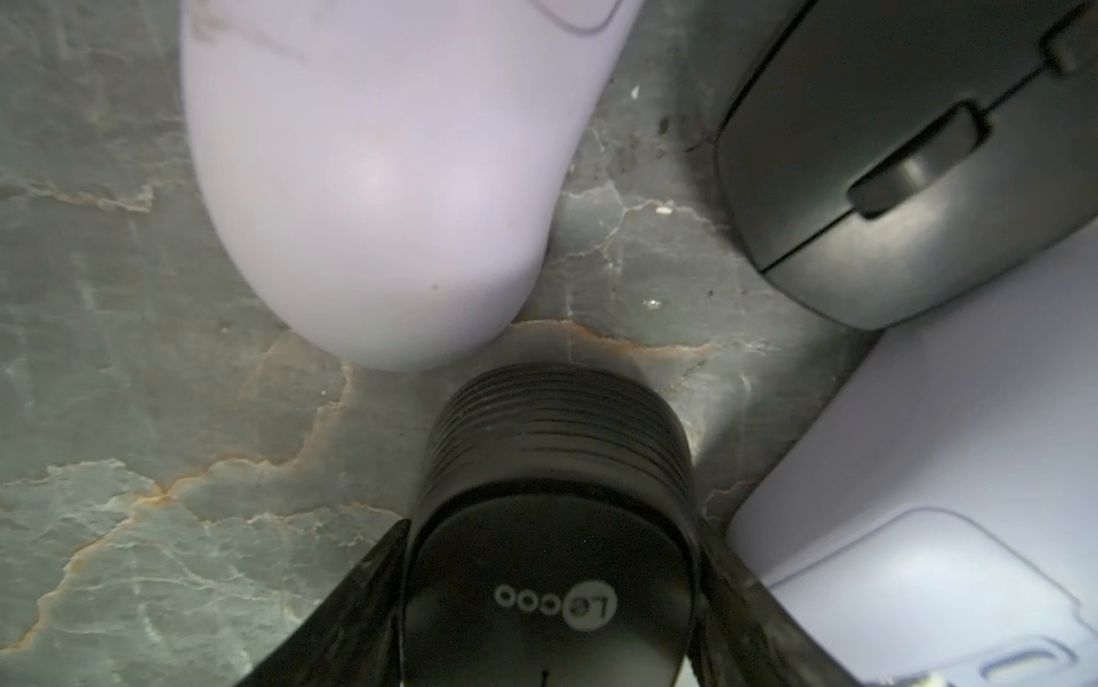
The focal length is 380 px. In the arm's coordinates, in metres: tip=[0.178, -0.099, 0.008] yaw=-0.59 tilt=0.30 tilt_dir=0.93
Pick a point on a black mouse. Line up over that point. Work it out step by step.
Black mouse: pixel (553, 453)
Spot straight below the gripper: (548, 546)
Gap right in the image ~ 0.001 m
Gap up in the image ~ 0.037 m
Image right, in the arm's axes = (cos(yaw), sin(yaw)) = (cos(-0.59), sin(-0.59)) = (0.831, -0.556)
Image up, in the arm's axes = (-sin(yaw), cos(yaw)) = (0.556, 0.831)
Move = gap right * image right + gap up * image up = 0.001 * (0.831, -0.556) + 0.037 * (0.556, 0.831) = (0.021, 0.030) m
New position = tip + move = (0.178, -0.099) + (0.021, 0.030) = (0.199, -0.069) m
Distance to move = sqrt(0.021**2 + 0.030**2) = 0.037 m
Lined up to begin with (within 0.02 m)? 0.037 >= 0.02, so no
